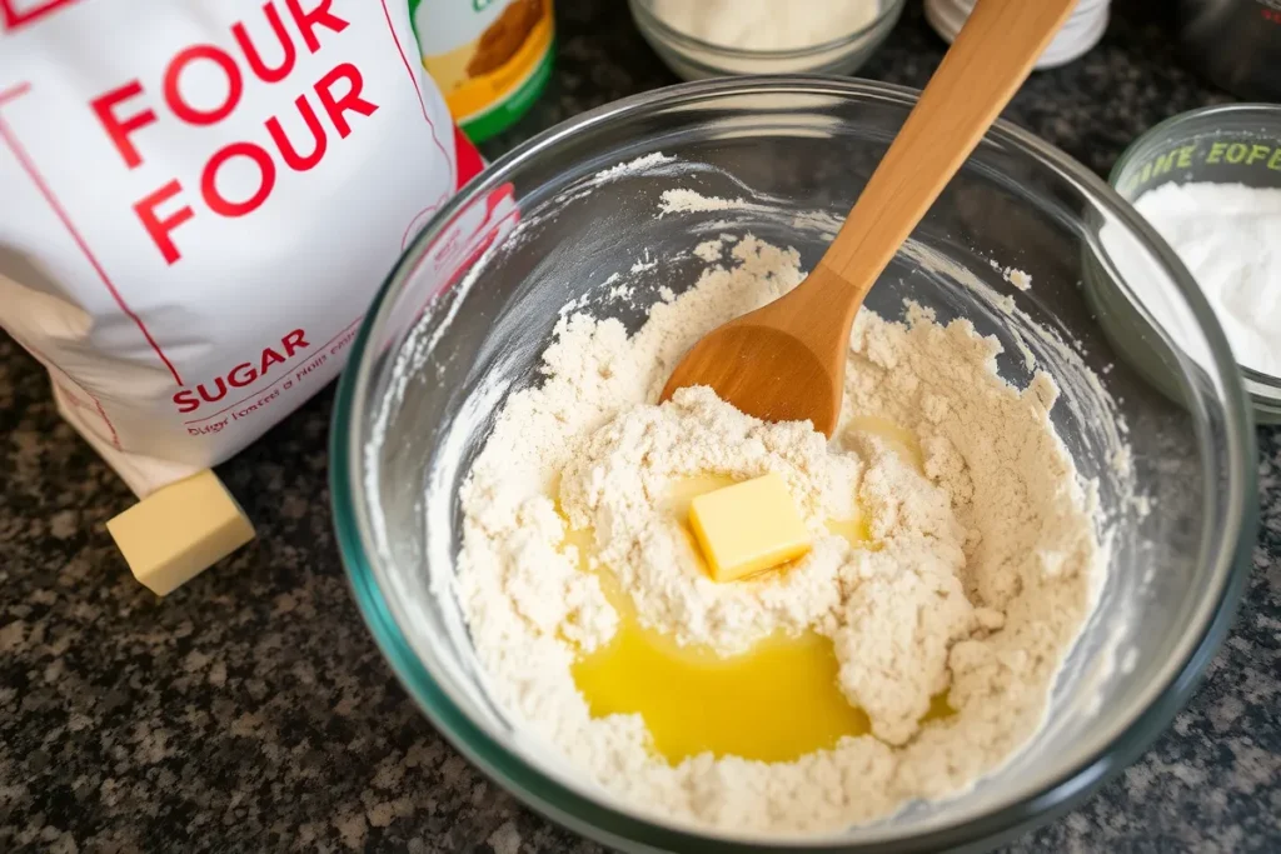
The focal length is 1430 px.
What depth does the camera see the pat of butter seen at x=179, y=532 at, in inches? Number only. 14.7
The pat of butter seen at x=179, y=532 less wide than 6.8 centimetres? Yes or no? Yes
